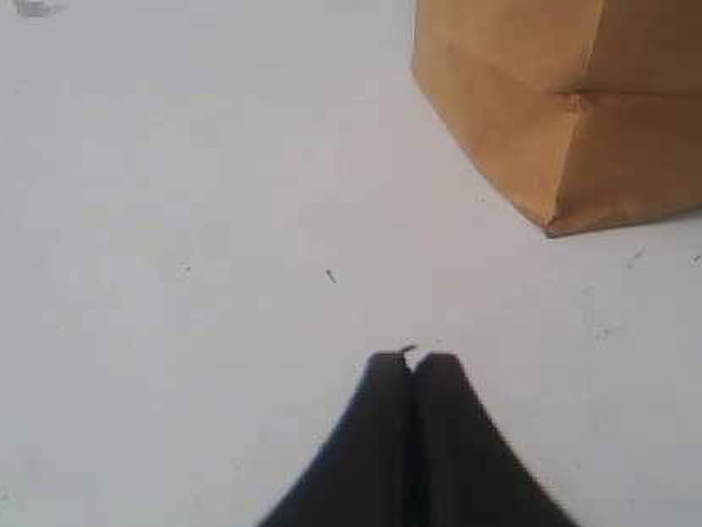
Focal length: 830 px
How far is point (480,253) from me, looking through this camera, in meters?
It's 0.333 m away.
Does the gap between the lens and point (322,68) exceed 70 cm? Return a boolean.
False
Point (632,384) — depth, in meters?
The camera is 0.287 m from point (632,384).
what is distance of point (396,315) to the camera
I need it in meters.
The depth is 0.311 m.
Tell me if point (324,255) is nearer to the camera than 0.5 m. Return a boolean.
True
